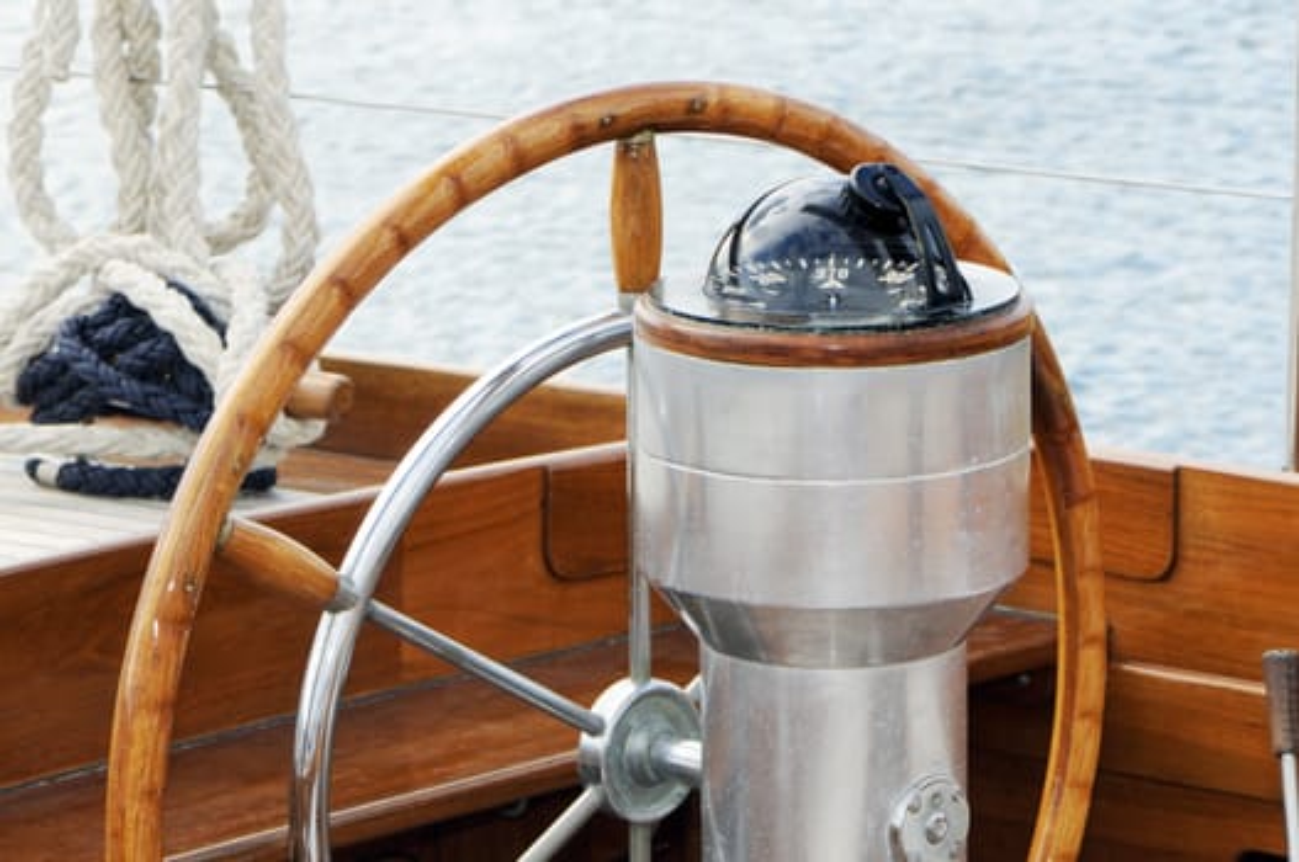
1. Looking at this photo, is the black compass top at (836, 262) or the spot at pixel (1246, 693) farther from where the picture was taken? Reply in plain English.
I think the spot at pixel (1246, 693).
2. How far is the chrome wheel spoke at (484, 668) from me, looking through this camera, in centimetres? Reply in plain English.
Approximately 232 cm.
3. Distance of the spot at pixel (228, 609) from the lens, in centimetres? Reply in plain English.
About 289 cm.
